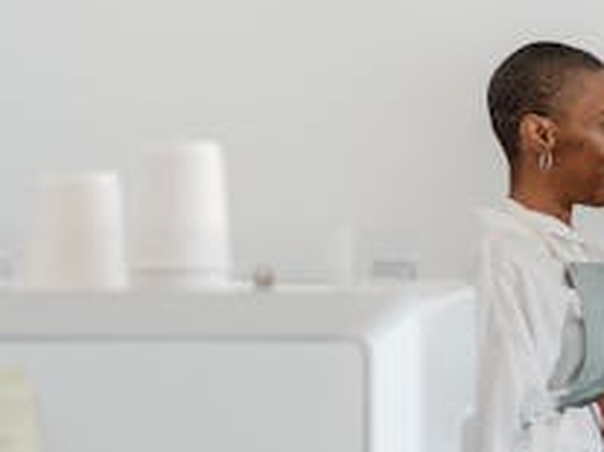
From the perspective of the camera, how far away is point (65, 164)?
2921 mm

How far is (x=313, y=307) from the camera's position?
1.02m

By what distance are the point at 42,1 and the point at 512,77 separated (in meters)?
0.85

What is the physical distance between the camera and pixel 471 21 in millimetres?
2761

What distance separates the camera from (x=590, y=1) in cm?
272

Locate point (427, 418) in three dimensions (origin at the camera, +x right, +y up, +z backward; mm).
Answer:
(82, -127, -1108)

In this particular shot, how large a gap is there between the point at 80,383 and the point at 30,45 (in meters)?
1.95

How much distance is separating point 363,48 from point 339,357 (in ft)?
6.04

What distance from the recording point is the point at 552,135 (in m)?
2.49

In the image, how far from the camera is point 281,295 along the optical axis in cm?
103

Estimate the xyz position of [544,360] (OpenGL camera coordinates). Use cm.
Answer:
(34, -19, -234)

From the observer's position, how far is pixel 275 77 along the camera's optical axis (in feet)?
9.29

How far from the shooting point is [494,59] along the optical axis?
9.02ft

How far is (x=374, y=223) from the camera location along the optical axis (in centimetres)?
280

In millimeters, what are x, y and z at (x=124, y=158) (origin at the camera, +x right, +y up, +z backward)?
(-288, 110, -2888)

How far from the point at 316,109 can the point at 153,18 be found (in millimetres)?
311
